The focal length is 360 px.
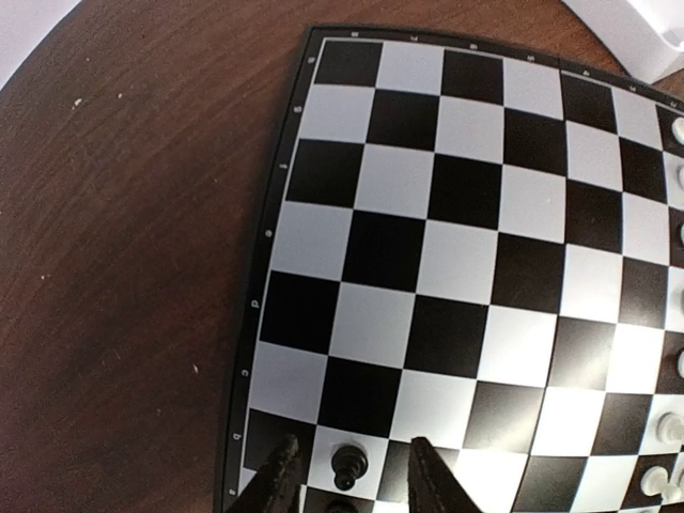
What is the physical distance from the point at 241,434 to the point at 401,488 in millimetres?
76

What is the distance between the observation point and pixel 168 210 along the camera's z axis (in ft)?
0.609

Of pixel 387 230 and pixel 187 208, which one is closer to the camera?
pixel 387 230

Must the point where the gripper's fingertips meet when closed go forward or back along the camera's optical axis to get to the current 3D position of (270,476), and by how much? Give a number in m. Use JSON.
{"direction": "back", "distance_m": 0.022}

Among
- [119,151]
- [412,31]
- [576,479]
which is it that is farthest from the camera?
[119,151]

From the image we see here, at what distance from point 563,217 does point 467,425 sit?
10.0cm

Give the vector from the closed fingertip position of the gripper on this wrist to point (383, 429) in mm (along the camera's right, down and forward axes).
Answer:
(12, 15, 48)

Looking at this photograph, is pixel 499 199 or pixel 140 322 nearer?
pixel 499 199

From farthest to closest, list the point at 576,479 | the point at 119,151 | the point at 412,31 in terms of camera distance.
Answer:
the point at 119,151 > the point at 412,31 > the point at 576,479

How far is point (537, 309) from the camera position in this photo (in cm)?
13.8

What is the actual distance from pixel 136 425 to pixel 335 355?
136 millimetres

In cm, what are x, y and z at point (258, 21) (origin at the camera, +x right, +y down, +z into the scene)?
(-6.2, -16.3, 19.6)

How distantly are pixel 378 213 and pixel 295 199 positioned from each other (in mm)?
38

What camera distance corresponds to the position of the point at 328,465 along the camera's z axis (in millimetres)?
142

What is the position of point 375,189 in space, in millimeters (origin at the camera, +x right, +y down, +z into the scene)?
(11, -33, 154)

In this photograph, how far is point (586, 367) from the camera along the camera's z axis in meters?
0.132

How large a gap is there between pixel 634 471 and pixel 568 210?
0.445ft

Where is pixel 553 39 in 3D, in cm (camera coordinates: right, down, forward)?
(12.5, -14.1, 16.9)

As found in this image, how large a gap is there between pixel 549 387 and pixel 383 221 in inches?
4.05

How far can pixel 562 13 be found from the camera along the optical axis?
170 millimetres

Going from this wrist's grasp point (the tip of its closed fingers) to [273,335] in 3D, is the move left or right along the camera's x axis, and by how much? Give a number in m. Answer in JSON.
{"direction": "left", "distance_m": 0.035}

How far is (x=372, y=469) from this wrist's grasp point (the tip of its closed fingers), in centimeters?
5.9

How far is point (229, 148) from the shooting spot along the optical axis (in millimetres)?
185

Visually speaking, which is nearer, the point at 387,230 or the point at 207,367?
the point at 387,230

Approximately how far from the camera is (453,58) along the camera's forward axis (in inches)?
6.21

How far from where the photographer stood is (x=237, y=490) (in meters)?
0.145

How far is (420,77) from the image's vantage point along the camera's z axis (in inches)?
6.23
